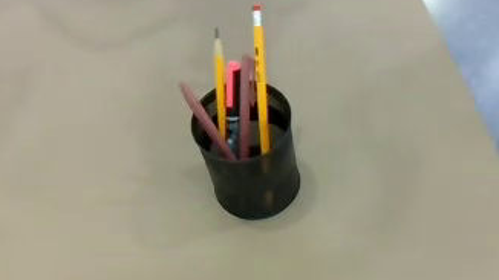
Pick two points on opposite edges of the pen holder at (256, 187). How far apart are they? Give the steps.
Real span ≈ 7.5 cm
Opposite edges: (210, 174), (293, 142)
Span in pixels = √((293 − 210)² + (174 − 142)²) = 89 px
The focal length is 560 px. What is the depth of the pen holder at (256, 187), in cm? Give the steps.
Depth = focal length × real span / span in pixels = 560 × 7.5 / 89 = 47.2 cm
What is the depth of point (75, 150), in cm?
57.8
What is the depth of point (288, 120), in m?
0.448
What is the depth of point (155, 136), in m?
0.572
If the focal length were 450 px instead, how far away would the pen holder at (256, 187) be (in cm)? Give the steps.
Depth = focal length × real span / span in pixels = 450 × 7.5 / 89 = 37.9 cm
